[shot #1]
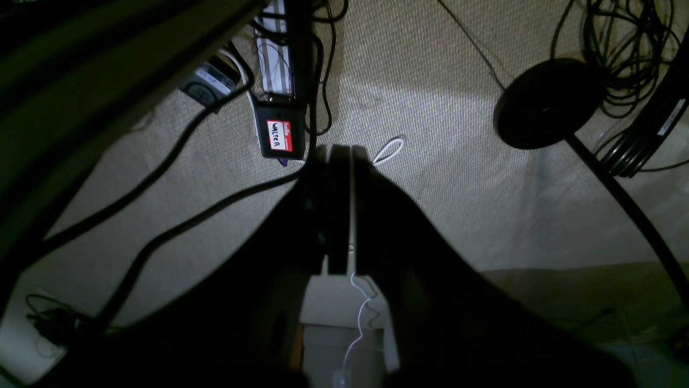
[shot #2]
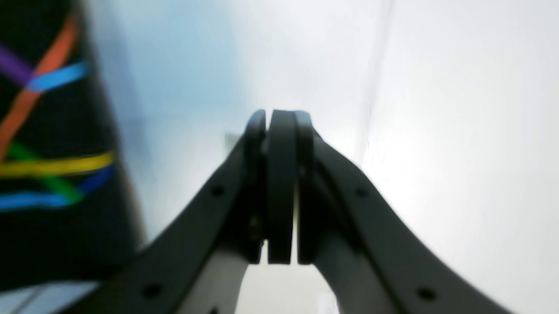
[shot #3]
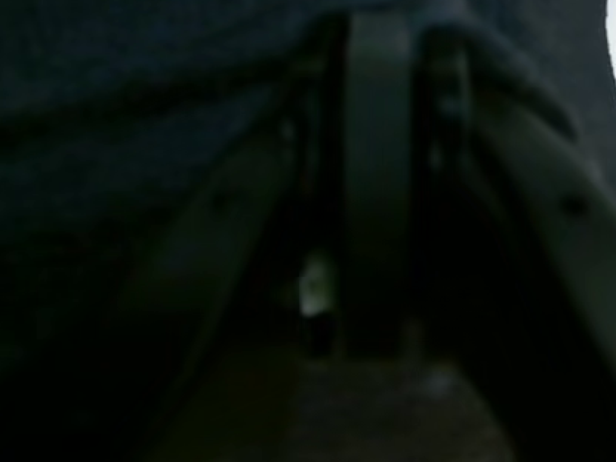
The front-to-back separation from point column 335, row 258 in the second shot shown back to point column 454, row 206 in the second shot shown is 0.11 m.
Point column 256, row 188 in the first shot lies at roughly 0.83 m from the camera.
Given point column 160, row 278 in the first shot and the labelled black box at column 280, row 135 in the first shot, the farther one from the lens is point column 160, row 278 in the first shot.
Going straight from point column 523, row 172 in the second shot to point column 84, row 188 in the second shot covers 0.23 m.
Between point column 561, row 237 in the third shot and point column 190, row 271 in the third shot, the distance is 0.04 m.
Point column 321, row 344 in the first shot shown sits 1.45 m from the camera.
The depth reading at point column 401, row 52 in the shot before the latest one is 0.17 m.
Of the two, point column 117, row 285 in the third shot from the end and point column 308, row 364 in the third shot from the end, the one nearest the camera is point column 117, row 285 in the third shot from the end.
